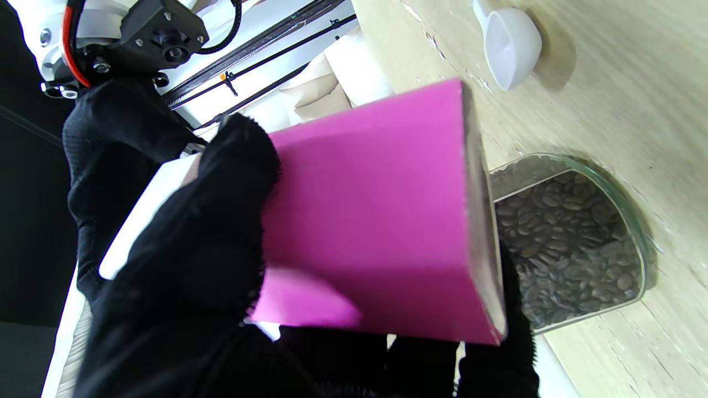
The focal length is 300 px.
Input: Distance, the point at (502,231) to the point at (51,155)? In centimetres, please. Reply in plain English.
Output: It's about 287.4 centimetres.
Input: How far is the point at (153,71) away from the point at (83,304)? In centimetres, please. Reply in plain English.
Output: I'd say 98.7 centimetres.
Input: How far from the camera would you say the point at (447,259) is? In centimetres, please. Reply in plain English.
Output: The point at (447,259) sits about 7.0 centimetres away.
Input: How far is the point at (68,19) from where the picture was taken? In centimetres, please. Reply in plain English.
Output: I'd say 17.3 centimetres.
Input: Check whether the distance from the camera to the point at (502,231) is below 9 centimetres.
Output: No.
